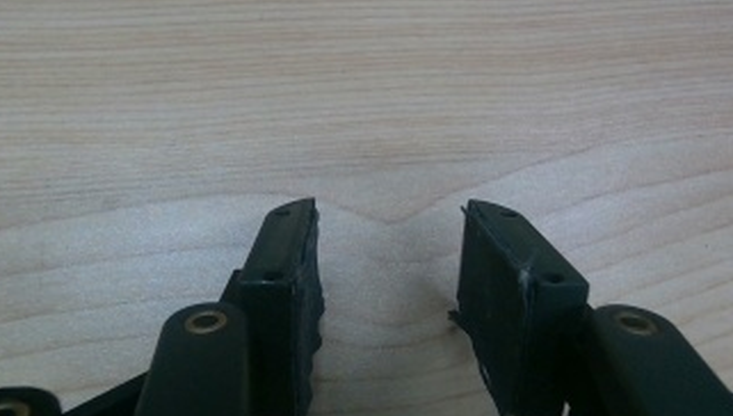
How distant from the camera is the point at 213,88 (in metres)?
0.132

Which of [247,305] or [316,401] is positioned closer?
[247,305]

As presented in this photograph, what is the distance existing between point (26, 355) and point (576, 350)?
10.4 cm

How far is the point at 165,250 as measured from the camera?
0.110 meters

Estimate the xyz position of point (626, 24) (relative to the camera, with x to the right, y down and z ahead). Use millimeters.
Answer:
(80, -56, 157)

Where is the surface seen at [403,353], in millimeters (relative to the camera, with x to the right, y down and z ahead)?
(8, 31, 105)

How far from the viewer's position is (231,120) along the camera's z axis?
0.128m

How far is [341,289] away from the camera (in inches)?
4.35

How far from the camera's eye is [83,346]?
0.326ft

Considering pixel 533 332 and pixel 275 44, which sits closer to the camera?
pixel 533 332

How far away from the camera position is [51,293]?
104 millimetres

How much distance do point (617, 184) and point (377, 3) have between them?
0.280 feet

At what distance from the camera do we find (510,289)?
75mm

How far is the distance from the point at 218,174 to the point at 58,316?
0.047m

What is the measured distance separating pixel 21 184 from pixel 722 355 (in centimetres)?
16.6

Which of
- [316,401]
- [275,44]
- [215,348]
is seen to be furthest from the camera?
[275,44]

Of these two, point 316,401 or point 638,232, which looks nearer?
point 316,401

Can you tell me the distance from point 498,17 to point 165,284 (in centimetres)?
12.2

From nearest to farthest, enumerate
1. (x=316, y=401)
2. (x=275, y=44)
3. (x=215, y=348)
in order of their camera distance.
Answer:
(x=215, y=348) → (x=316, y=401) → (x=275, y=44)

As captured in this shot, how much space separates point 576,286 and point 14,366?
106 millimetres

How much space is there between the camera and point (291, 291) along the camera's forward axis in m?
0.070

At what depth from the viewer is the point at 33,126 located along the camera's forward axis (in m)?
0.122

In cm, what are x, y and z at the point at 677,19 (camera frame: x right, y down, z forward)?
(9.7, -5.9, 16.0)
